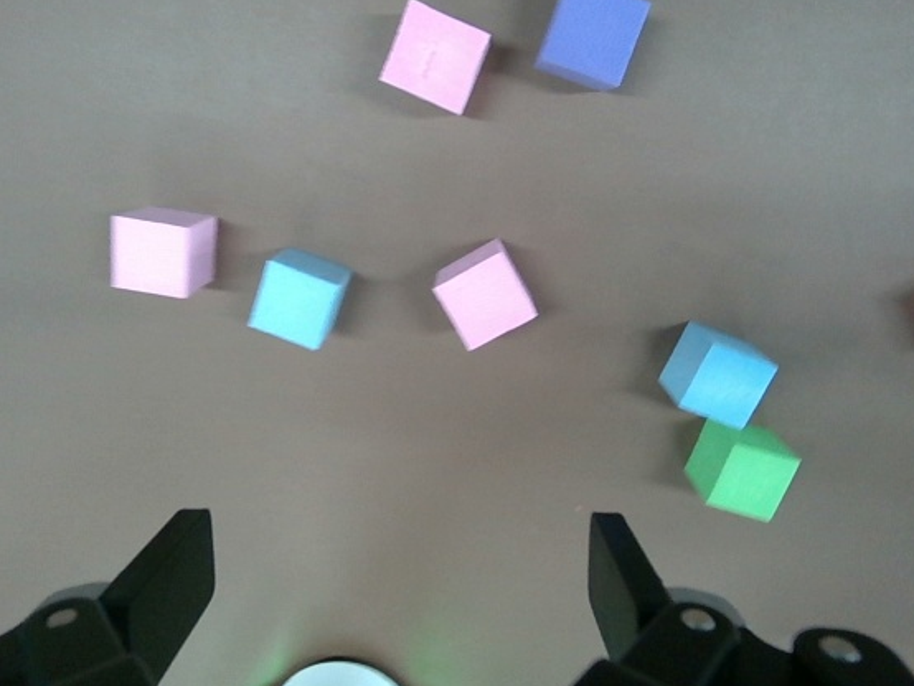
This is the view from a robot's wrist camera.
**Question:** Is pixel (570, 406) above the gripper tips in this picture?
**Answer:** yes

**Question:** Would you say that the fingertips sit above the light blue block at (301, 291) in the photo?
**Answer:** no

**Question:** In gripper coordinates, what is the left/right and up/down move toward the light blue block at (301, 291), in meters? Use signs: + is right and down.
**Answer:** [-0.103, -0.044]

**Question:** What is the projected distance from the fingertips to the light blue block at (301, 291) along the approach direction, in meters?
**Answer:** 0.357

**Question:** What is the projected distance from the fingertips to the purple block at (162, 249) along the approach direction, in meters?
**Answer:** 0.356

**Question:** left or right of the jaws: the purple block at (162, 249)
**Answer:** left

